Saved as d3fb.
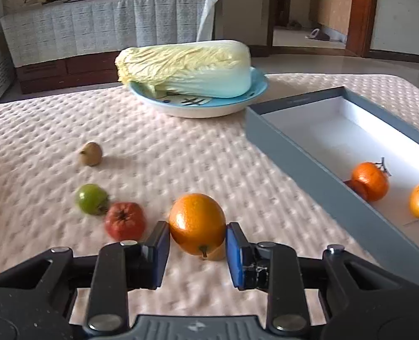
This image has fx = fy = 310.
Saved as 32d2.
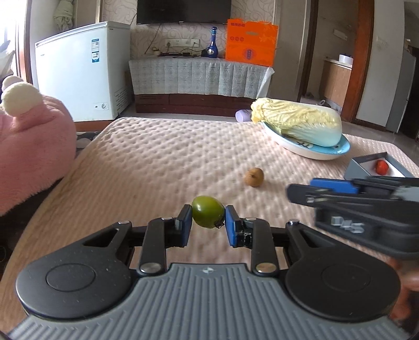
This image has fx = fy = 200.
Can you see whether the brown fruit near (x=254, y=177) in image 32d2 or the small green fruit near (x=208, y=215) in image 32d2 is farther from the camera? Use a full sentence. Checking the brown fruit near (x=254, y=177) in image 32d2 against the small green fruit near (x=208, y=215) in image 32d2, the farther from the camera turns out to be the brown fruit.
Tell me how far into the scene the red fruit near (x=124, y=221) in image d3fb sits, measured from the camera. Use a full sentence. The red fruit near (x=124, y=221) in image d3fb has a depth from the camera of 8.9 inches.
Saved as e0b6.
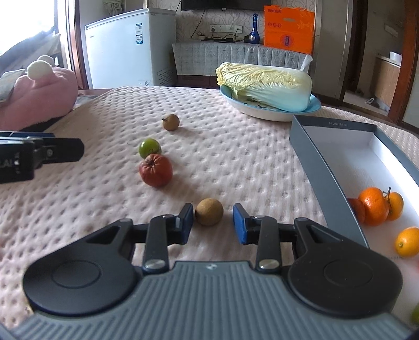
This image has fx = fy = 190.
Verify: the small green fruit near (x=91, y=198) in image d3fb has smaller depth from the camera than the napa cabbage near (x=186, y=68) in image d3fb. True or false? true
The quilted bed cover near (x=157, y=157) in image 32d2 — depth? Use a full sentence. The depth of the quilted bed cover near (x=157, y=157) in image 32d2 is 11.9 inches.
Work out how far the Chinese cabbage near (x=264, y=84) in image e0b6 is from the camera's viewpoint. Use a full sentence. The distance between the lens and the Chinese cabbage near (x=264, y=84) in image e0b6 is 12.8 inches.
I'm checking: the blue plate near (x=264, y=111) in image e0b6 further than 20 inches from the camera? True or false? false
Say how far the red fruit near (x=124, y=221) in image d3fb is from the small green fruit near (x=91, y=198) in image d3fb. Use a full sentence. In the real scene, the red fruit near (x=124, y=221) in image d3fb and the small green fruit near (x=91, y=198) in image d3fb are separated by 2.0 inches, point to point.
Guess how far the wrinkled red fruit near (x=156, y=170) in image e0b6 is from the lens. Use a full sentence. The photo places the wrinkled red fruit near (x=156, y=170) in image e0b6 at a depth of 7.1 inches.
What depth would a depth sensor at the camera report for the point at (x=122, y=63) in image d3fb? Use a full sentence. The point at (x=122, y=63) in image d3fb lies at roughly 16.6 inches from the camera.
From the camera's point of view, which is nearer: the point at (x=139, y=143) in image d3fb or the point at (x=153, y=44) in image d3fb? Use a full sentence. Between the point at (x=139, y=143) in image d3fb and the point at (x=153, y=44) in image d3fb, the one closer to the camera is the point at (x=139, y=143) in image d3fb.
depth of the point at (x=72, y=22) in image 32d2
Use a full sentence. The distance between the lens and the point at (x=72, y=22) in image 32d2 is 51.6 inches.
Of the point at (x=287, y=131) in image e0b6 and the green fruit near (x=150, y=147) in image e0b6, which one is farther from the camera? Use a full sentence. Of the green fruit near (x=150, y=147) in image e0b6 and the point at (x=287, y=131) in image e0b6, the one with the larger depth is the point at (x=287, y=131) in image e0b6.
